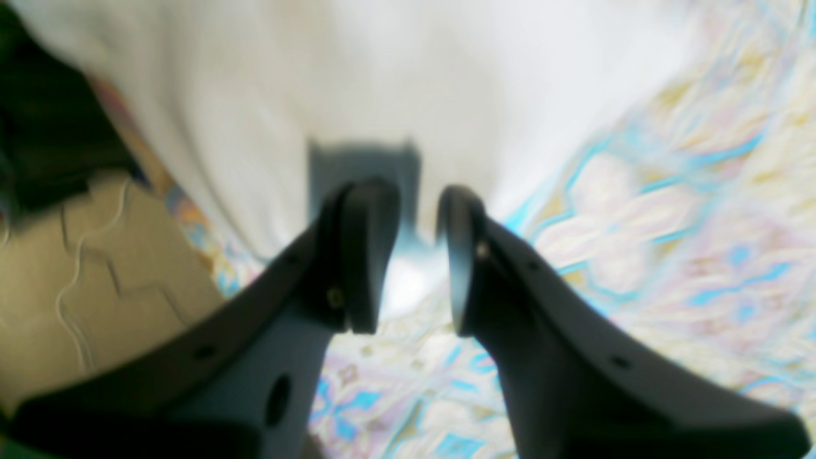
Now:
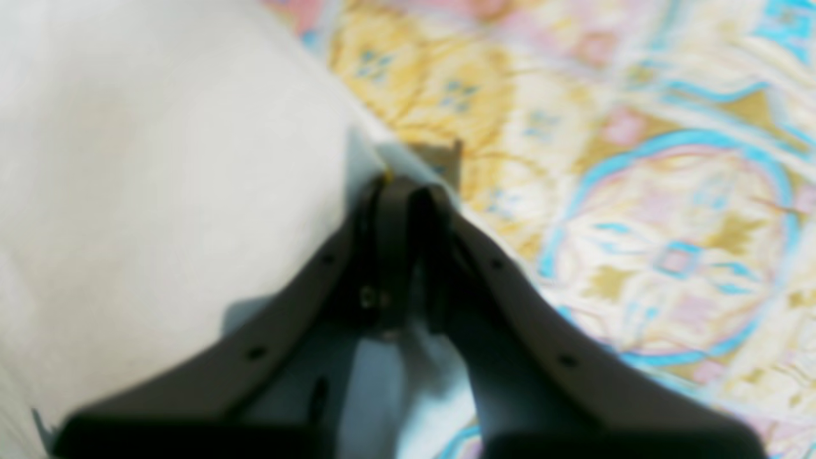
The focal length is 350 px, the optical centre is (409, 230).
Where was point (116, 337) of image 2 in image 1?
[299, 124]
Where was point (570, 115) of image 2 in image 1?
out of view
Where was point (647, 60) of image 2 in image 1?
out of view
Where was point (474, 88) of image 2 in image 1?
out of view
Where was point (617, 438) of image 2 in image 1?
on the gripper
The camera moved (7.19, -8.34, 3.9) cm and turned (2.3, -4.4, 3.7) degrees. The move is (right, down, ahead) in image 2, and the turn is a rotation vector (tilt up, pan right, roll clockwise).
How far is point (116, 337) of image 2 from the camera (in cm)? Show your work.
Same point in image 1: (299, 124)
Lens distortion: small
Without the rotation = (299, 124) rotated by (-2.3, 4.4, -3.7) degrees = (323, 147)
Shift in x = 323 - 116 = 207 px
Pixels from centre = 323 - 409 = -86 px
Depth = (focal length * move right - pixels from centre * move ahead) / shift = (350 * 7.19 - (-86) * 3.9) / 207 = (2516.5 - (-335.4)) / 207 = 2851.9 / 207 = 13.8 cm
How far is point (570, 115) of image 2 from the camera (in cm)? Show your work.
Same point in image 1: out of view, so can't triangulate
Depth by eye: about 10.9 cm
